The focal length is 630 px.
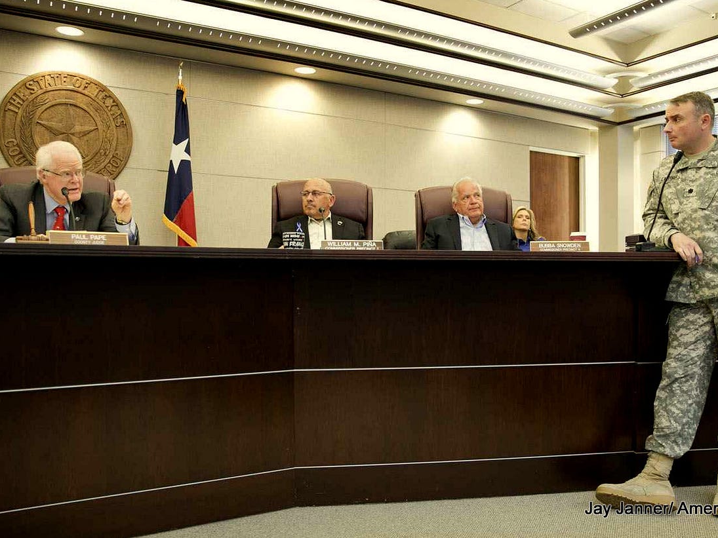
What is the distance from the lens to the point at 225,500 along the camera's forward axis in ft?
7.34

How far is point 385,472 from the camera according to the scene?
7.86 feet

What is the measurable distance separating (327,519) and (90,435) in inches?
33.2

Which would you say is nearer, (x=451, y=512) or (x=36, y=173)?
(x=451, y=512)

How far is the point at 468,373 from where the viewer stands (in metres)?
2.45

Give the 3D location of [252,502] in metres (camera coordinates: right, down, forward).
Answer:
(-0.38, 0.84, 2.28)

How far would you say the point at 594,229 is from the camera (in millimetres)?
7308

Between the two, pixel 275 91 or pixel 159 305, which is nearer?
pixel 159 305

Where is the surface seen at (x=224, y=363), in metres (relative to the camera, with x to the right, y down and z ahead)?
(-0.47, 0.33, 2.24)

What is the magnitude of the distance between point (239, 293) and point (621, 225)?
577cm

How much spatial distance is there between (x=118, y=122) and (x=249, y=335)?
309 cm

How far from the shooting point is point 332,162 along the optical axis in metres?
5.61

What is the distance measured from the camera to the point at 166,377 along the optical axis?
7.10 ft

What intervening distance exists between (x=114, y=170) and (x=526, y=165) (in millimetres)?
4153

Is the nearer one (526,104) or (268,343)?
(268,343)

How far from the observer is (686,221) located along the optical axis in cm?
241

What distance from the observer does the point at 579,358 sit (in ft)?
8.24

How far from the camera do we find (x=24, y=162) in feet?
14.5

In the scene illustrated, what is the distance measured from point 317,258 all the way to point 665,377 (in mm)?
1414

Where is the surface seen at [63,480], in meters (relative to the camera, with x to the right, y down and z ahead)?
(-0.92, 0.66, 2.01)

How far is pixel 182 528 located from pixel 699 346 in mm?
1984

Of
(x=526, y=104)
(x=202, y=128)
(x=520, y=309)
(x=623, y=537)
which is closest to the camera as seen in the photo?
(x=623, y=537)

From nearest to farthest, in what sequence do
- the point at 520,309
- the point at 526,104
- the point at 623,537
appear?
the point at 623,537 < the point at 520,309 < the point at 526,104
